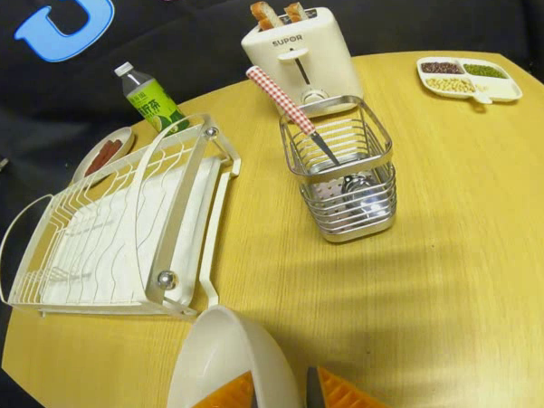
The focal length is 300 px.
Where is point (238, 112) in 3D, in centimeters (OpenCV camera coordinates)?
(-6.2, -19.4, 51.8)

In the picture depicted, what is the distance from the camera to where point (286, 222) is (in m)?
0.30

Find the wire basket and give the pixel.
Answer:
[348,191]

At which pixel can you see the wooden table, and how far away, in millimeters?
(501, 281), 170 millimeters

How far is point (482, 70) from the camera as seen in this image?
33.4 cm

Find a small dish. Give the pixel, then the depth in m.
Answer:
(103,154), 0.647 m

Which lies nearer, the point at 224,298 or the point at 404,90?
the point at 224,298

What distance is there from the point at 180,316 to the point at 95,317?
0.21 m

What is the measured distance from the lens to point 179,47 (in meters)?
0.60

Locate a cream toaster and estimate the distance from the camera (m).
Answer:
[301, 55], 0.297 m

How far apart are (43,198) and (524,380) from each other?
1.38 m

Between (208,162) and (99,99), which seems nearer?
(208,162)

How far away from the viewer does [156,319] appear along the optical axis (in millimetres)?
287

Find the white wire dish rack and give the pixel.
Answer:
[120,227]

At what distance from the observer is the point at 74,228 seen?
491 mm

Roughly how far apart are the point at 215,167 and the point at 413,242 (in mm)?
269

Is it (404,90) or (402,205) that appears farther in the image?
(404,90)

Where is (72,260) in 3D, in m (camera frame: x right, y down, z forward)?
(-0.355, 0.093, 0.431)

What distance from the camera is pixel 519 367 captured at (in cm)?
11.8

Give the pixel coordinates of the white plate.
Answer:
(224, 363)

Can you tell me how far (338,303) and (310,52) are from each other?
310 millimetres

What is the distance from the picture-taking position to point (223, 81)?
0.69 metres

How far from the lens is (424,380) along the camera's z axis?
0.15 metres
